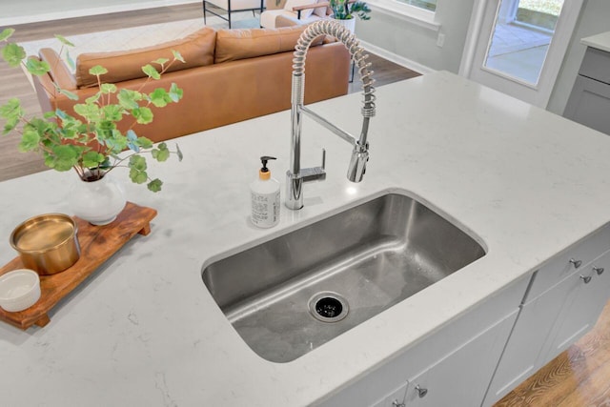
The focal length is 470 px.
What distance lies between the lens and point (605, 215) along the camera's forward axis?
131cm

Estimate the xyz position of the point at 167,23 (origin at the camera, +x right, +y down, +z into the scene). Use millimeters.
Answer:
(-1808, -2365, 6211)

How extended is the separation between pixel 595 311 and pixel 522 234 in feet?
2.90

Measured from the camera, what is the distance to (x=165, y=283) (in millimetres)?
1064

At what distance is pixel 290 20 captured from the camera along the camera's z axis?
3988 mm

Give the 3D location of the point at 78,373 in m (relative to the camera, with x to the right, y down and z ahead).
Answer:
(-0.42, 0.31, 0.87)

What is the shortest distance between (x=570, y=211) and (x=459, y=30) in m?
3.54

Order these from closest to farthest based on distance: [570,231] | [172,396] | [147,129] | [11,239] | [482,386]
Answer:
[172,396] < [11,239] < [570,231] < [482,386] < [147,129]

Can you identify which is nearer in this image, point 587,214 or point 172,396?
point 172,396

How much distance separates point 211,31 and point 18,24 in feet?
15.2

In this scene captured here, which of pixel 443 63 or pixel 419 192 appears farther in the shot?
pixel 443 63

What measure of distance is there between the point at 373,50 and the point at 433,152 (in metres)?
4.15

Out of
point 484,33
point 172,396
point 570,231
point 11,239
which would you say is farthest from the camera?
point 484,33

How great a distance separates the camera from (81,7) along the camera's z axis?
629 cm

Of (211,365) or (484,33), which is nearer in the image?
(211,365)

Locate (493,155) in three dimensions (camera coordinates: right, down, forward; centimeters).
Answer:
(63, -16, 157)

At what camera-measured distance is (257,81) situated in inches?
113

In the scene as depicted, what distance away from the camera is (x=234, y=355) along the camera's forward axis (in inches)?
35.9

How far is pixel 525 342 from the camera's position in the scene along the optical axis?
1.52 meters

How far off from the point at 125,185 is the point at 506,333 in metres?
1.18

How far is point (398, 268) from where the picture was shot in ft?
4.78

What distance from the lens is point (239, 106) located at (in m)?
2.89

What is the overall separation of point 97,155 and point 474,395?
4.21 ft
